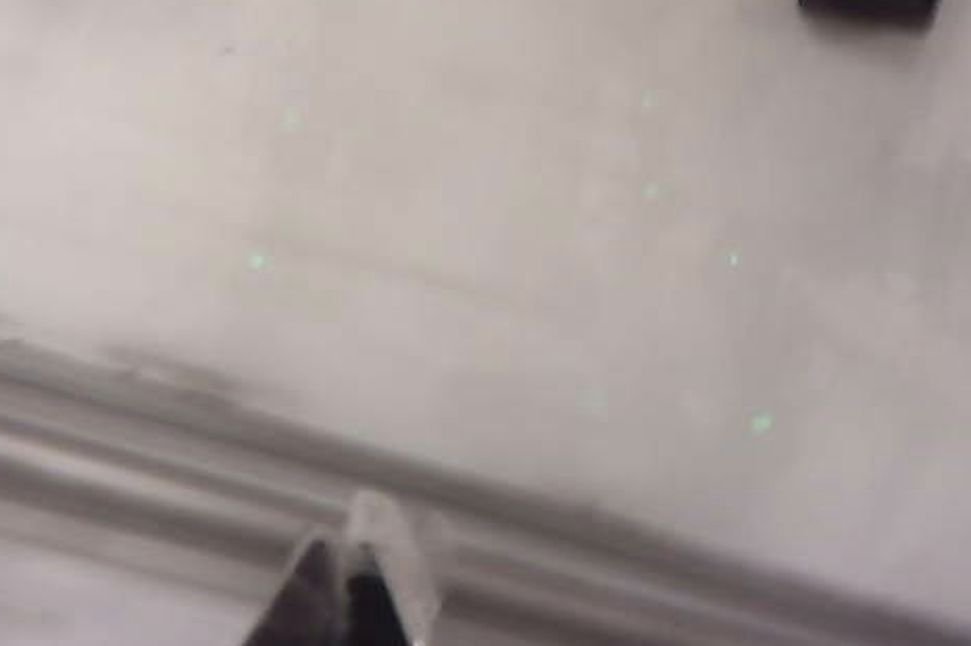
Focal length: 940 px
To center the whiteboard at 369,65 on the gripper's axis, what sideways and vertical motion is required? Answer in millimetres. 18 left, then 70 down
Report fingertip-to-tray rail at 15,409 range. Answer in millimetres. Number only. 370
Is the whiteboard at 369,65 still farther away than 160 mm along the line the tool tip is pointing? yes
